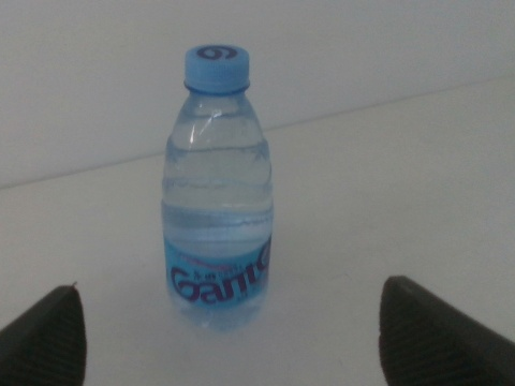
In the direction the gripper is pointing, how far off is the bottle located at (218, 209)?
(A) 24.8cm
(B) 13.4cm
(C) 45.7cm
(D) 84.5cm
B

